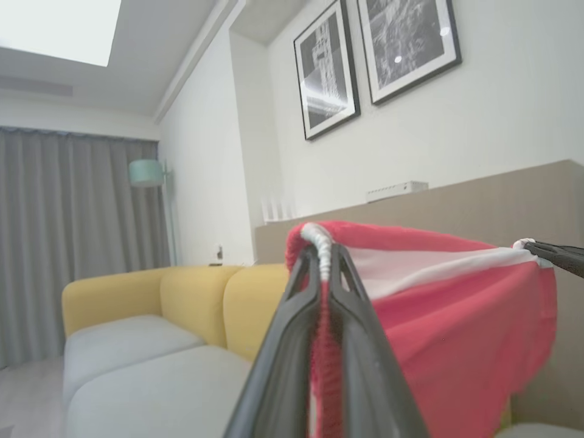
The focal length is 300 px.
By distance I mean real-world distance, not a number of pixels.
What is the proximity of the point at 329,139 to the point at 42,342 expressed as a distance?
10.012 feet

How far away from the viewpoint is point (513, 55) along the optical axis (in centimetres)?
85.9

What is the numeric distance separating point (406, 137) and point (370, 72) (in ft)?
1.14

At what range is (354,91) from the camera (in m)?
1.39

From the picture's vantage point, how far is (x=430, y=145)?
3.634 ft

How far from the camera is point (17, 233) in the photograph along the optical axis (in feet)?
9.00

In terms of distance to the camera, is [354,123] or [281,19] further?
[281,19]

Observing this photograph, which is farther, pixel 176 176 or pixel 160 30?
pixel 176 176

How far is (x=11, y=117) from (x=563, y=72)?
3.82m

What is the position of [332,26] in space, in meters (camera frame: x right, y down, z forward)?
(0.201, -0.953, 1.475)

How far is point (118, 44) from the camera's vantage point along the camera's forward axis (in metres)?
2.34

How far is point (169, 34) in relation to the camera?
7.455 ft

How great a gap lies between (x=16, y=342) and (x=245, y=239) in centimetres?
237.3

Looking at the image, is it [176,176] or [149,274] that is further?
[176,176]

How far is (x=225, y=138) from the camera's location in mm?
2052

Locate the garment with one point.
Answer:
(457, 316)

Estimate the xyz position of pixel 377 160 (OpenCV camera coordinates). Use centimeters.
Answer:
(38.8, -26.7, 132.6)

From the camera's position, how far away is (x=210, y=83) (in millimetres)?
2212
